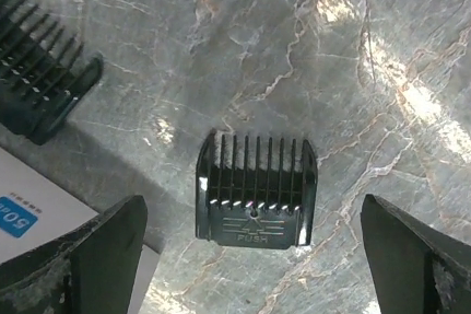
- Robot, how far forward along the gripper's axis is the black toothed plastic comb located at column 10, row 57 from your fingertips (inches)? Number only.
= 1.9
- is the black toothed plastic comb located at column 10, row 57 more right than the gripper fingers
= Nope
